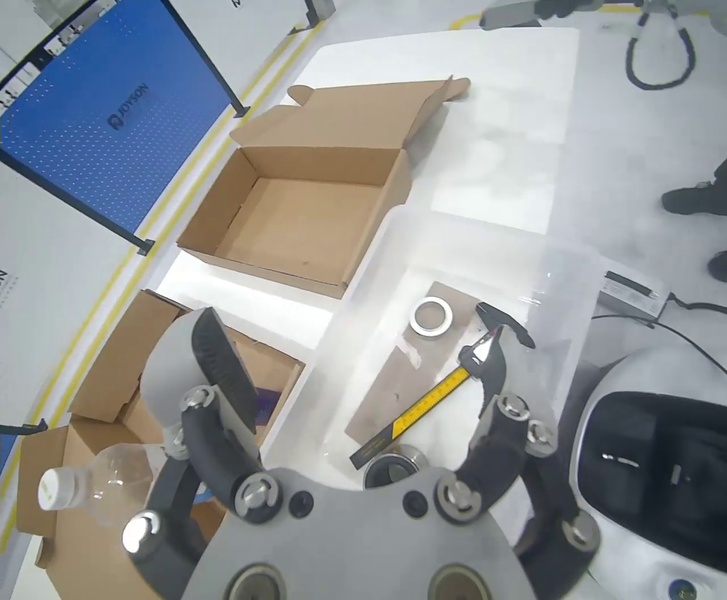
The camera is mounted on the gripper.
Question: which one closer to camera, the dark cylinder at x=388, y=469 or the caliper at x=437, y=397? Answer in a sentence.
Answer: Of the dark cylinder at x=388, y=469 and the caliper at x=437, y=397, nearest the camera position is the dark cylinder.

Question: Between point x=293, y=22 and point x=212, y=178, which is at greater depth? Answer in a sentence.
Answer: Of point x=293, y=22 and point x=212, y=178, the one with the larger depth is point x=293, y=22.

Question: Give the 3D distance separating the caliper at x=437, y=397 and the dark cylinder at x=388, y=469. (in cm) Answer in a sentence.
Answer: The distance of the caliper at x=437, y=397 from the dark cylinder at x=388, y=469 is about 9.5 centimeters.

Question: I'm wondering how far point x=275, y=308 is from point x=212, y=178. (in cm) Answer in a sentence.
Answer: The distance from point x=212, y=178 to point x=275, y=308 is 220.2 centimeters.

Question: what is distance between point x=469, y=70 and point x=293, y=22
(in cm) Tell me briefly.
Answer: Straight-line distance, point x=469, y=70 to point x=293, y=22: 325.4 centimeters.

Question: Note to self: check how much farther point x=469, y=70 is from the camera than point x=275, y=308. (in cm) Answer in a sentence.
Answer: The additional distance from the camera to point x=469, y=70, beyond point x=275, y=308, is 7.6 centimeters.

Question: Distance of point x=612, y=542 from the lens (cm)? Answer in a sentence.
Answer: The scene depth at point x=612, y=542 is 48.4 centimeters.

Question: Between point x=424, y=89 and point x=328, y=426, which is nearer the lens? Answer in a sentence.
Answer: When point x=328, y=426 and point x=424, y=89 are compared by distance to the camera, the closer is point x=328, y=426.

